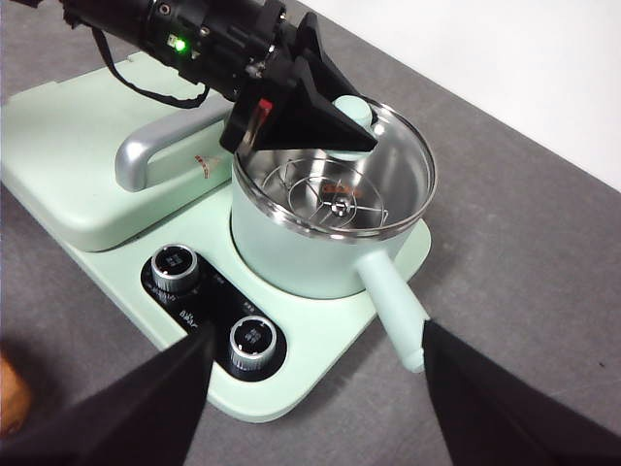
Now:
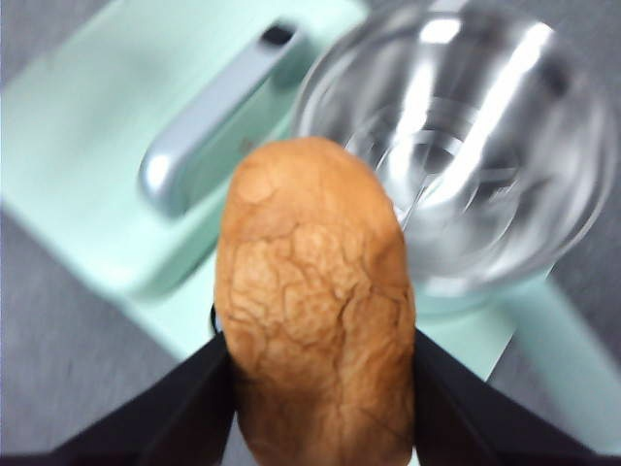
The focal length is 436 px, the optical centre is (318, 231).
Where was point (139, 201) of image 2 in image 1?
[108, 178]
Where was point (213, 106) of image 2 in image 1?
[183, 122]
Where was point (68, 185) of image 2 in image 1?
[54, 159]
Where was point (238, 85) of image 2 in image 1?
[202, 115]
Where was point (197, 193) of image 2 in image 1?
[154, 180]
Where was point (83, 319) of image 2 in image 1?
[19, 281]
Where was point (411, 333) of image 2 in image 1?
on the gripper
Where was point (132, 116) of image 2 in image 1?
[117, 127]
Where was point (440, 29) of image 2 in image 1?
hidden
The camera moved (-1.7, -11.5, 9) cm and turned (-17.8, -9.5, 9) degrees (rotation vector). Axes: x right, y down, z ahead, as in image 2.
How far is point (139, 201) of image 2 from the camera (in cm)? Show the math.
Same point in image 1: (108, 178)
Lens distortion: small
Corrected for the turn = (108, 178) rotated by (17.8, 9.5, -9) degrees = (163, 69)
Disparity in y = 69 - 201 = -132 px
Pixels from centre = 69 - 231 = -162 px
Depth = (focal length * move down - pixels from centre * move ahead) / disparity = (436 * (-11.5) - (-162) * 9) / (-132) = (-5014 - (-1458)) / (-132) = -3556 / (-132) = 26.9 cm
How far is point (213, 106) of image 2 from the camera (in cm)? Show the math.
Same point in image 1: (183, 122)
Lens distortion: small
Corrected for the turn = (183, 122) rotated by (17.8, 9.5, -9) degrees = (220, -10)
Disparity in y = -10 - 106 = -116 px
Pixels from centre = -10 - 231 = -241 px
Depth = (focal length * move down - pixels from centre * move ahead) / disparity = (436 * (-11.5) - (-241) * 9) / (-116) = (-5014 - (-2169)) / (-116) = -2845 / (-116) = 24.5 cm
